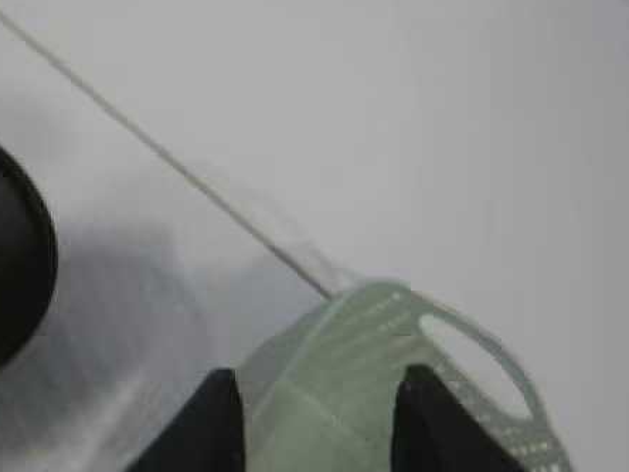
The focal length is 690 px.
[request] depth of the point at (148,411)
I need it in millimeters. Reply in plain English.
[reply] Its depth is about 284 mm.
[request] So is the point at (540,253) further from the camera than 800 mm, would you say? Reply YES or NO.
[reply] NO
[request] Of the point at (143,238) and the point at (388,251), which sits deeper in the scene? Reply in plain English.
[reply] The point at (388,251) is further away.
